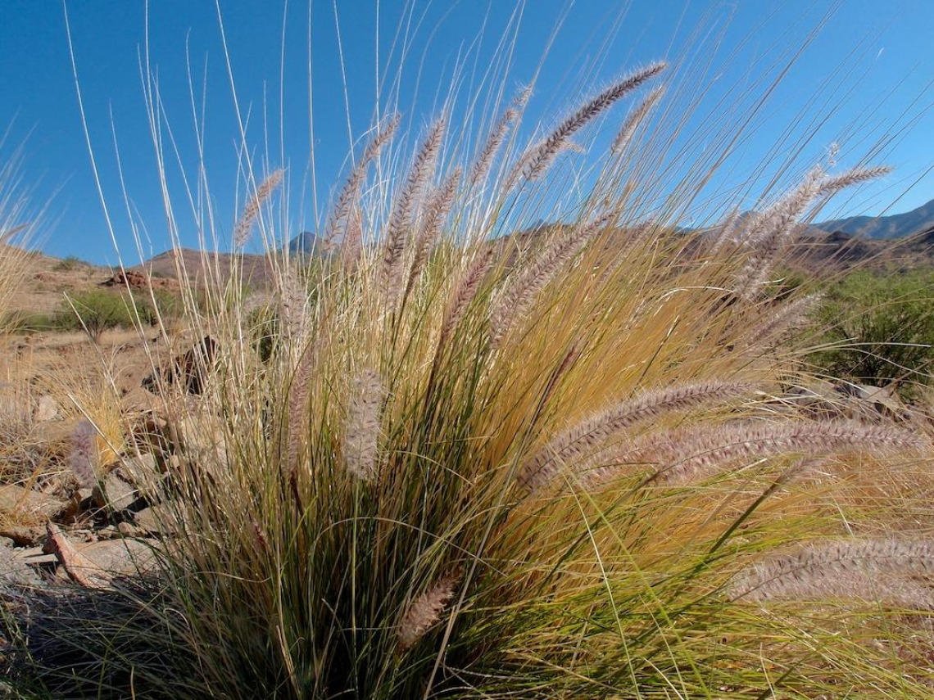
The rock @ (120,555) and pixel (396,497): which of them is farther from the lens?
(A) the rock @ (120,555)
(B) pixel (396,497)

A

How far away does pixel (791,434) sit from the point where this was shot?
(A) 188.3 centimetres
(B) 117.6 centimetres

B

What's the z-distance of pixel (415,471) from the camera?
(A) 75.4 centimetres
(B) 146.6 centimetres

B

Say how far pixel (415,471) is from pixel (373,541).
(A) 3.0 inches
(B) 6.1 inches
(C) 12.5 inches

B

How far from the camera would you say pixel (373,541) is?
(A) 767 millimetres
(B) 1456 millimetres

B

